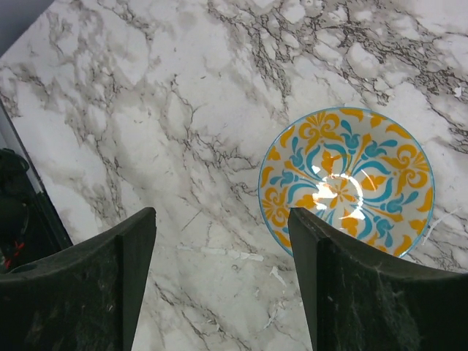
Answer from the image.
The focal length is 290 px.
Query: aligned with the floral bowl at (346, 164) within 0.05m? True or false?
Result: false
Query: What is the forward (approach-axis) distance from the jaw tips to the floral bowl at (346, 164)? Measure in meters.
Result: Close to 0.086m.
